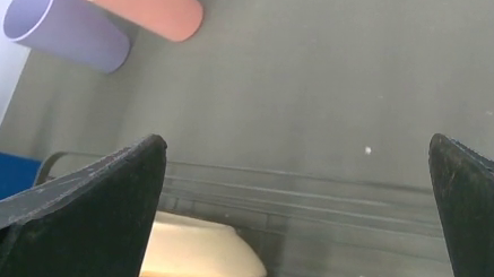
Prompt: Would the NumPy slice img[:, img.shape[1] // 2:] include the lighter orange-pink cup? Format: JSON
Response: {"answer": "no"}

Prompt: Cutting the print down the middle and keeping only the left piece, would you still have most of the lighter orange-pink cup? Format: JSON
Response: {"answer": "yes"}

